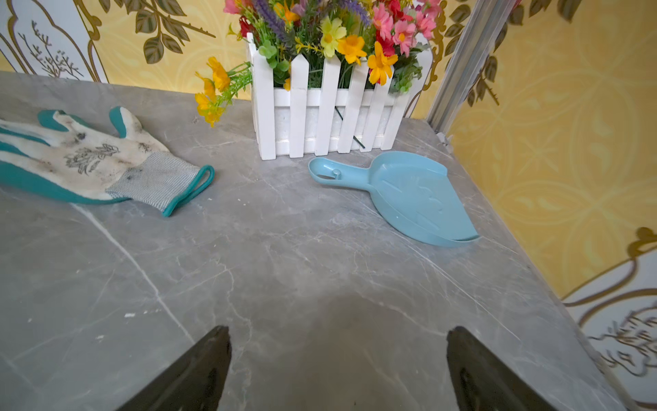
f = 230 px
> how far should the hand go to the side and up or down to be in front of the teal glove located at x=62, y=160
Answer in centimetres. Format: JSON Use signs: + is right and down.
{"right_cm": -26.9, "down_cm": -2.4}
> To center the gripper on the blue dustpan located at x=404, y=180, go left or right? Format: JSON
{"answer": "right"}
